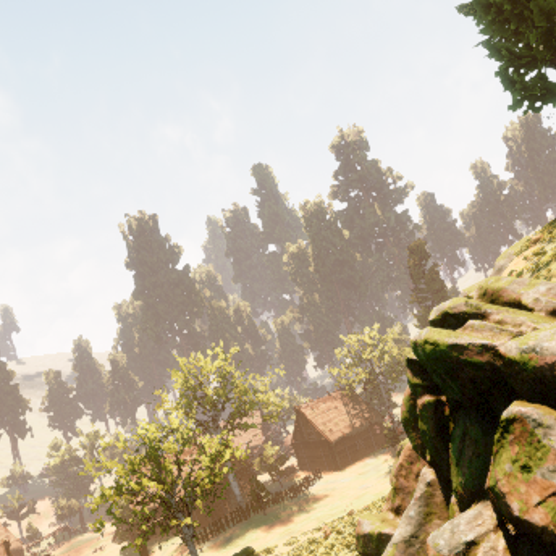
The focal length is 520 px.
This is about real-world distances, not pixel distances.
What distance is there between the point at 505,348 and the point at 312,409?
56.9m

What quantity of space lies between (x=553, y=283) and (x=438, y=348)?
3.51 meters

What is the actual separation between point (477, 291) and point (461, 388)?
3.77m

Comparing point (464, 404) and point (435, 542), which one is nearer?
point (435, 542)

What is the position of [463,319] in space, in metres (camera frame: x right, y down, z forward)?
(2.92, 0.69, 7.86)

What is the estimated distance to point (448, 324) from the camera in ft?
26.5

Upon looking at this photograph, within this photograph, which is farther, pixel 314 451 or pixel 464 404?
pixel 314 451

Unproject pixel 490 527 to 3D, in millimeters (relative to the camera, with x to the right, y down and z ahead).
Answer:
(2411, 2844, 5452)

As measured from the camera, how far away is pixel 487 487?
17.0ft

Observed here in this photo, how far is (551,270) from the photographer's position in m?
13.8

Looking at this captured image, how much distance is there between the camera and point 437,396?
7.73 meters

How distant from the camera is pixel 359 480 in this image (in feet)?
160

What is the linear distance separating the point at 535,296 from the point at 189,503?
2295 centimetres

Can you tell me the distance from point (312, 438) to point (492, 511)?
187 ft

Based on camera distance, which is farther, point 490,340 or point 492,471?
point 490,340

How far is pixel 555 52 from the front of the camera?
1909 cm

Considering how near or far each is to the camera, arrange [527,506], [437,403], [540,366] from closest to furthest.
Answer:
[527,506] → [540,366] → [437,403]

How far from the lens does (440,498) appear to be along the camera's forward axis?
25.9 ft

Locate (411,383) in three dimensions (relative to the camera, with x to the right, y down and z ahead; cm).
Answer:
(220, 177, 817)

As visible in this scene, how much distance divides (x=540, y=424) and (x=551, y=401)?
0.47 metres

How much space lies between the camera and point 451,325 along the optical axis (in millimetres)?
8054

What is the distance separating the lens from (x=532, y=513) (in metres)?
4.39

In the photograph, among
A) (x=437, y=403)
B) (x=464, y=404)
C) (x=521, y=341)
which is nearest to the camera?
(x=521, y=341)
